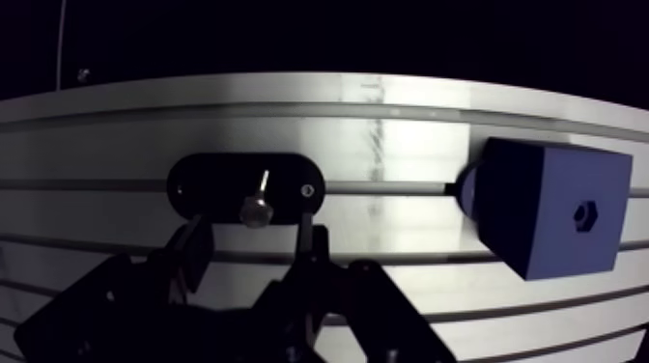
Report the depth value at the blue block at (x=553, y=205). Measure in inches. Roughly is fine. Depth: 7in.
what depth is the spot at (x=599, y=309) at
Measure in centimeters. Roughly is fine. Estimated at 26cm.
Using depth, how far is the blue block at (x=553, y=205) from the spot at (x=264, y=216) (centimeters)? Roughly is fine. Around 15cm, point to point.
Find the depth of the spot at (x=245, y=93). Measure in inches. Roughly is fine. I'd estimate 9in.
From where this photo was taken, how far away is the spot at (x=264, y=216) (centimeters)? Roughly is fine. Close to 19cm.
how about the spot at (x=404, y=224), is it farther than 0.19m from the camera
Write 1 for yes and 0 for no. 1
